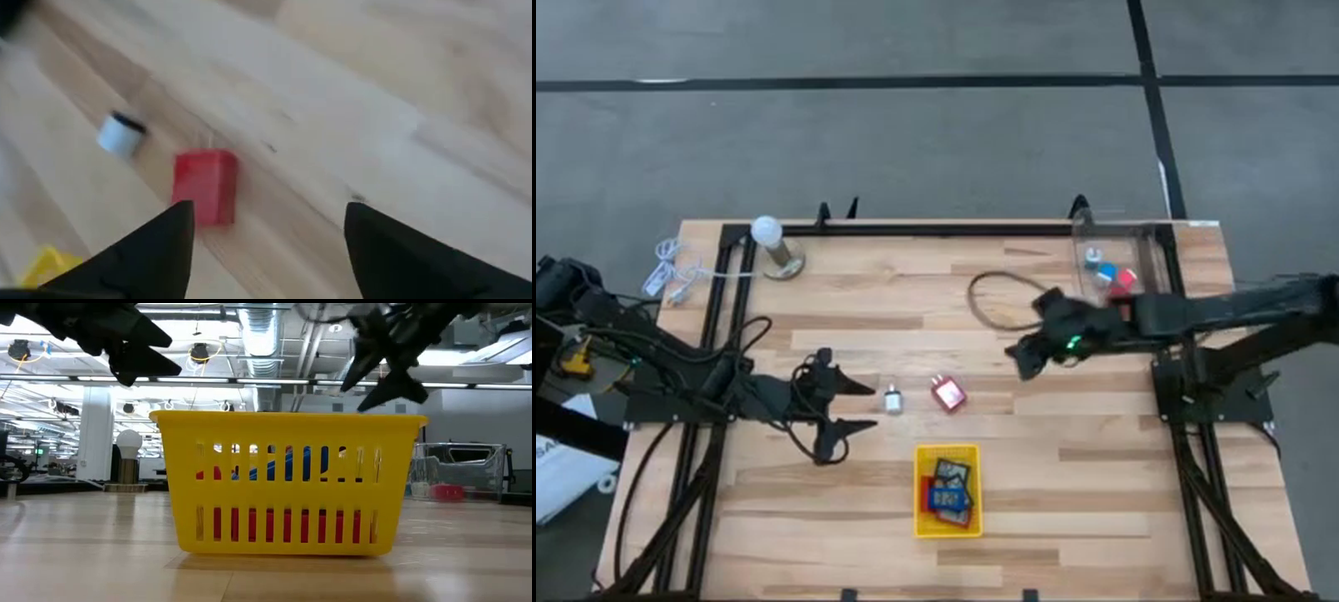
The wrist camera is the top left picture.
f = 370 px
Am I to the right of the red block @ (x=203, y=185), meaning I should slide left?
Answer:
yes
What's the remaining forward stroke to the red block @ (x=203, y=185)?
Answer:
14.8 centimeters
